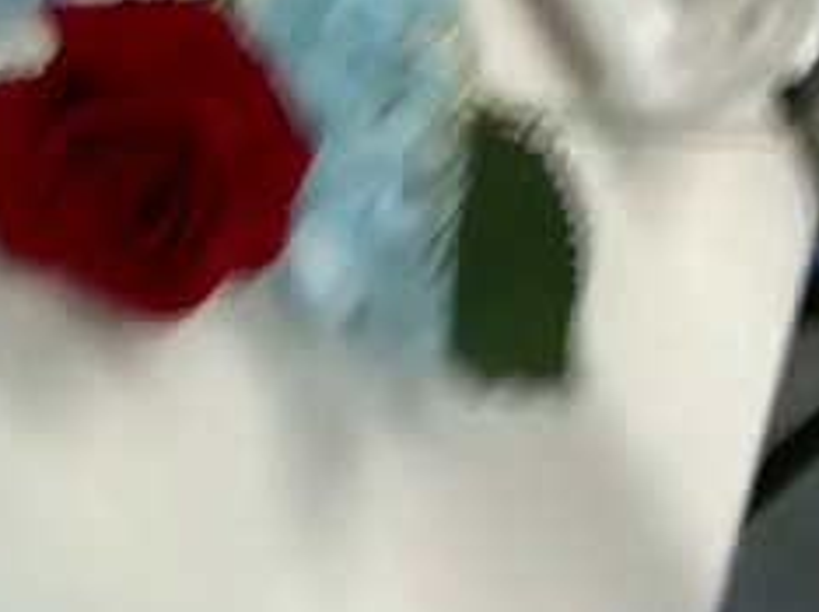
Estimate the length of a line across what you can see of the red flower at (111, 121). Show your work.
Actual span ~ 8.6 cm
Edge pixels: (49, 16), (213, 293)
Span in pixels = sqrt((213 - 49)**2 + (293 - 16)**2) = 322 px
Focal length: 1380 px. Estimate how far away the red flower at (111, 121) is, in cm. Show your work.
Depth = focal length * actual span / span in pixels = 1380 * 8.6 / 322 = 36.9 cm
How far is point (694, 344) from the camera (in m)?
0.76
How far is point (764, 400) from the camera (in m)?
0.83
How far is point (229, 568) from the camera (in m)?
0.40
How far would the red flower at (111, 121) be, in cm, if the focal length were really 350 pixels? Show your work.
Depth = focal length * actual span / span in pixels = 350 * 8.6 / 322 = 9.3 cm
